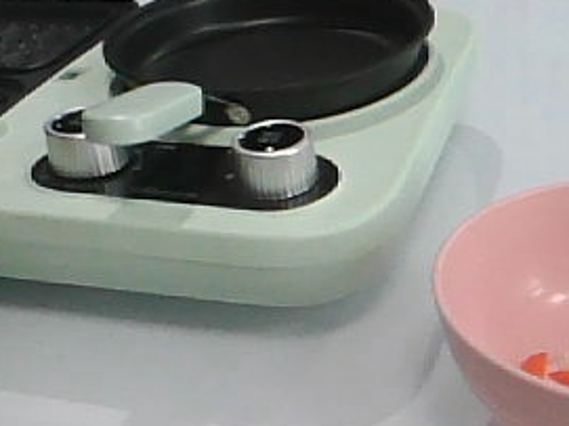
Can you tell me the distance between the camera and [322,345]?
16.34 inches

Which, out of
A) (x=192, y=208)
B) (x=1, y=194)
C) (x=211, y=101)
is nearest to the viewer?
(x=192, y=208)

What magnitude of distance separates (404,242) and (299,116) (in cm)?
7.7

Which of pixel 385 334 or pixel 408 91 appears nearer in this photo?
pixel 385 334

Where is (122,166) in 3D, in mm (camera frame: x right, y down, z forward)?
(-67, -19, 431)

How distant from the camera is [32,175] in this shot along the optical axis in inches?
17.12

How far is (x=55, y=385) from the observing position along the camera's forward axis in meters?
0.409

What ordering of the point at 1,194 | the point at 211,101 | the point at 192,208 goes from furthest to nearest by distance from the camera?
the point at 211,101
the point at 1,194
the point at 192,208

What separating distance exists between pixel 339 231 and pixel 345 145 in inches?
2.75

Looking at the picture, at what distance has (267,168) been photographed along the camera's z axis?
1.300 feet

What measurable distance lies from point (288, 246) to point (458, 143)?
208 millimetres

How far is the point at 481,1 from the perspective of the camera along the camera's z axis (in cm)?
75.5

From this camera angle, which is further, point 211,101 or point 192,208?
point 211,101

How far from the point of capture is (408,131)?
446 mm

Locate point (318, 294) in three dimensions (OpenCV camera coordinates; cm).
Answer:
(1.3, 3.2, 39.8)

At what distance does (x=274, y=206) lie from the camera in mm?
395

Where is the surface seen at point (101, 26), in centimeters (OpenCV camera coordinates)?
(-10.5, -10.7, 60.0)

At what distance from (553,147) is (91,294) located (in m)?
0.254

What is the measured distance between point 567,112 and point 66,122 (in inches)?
11.47

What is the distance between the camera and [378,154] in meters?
0.428

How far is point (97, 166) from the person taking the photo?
1.397ft

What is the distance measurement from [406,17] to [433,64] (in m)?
0.049
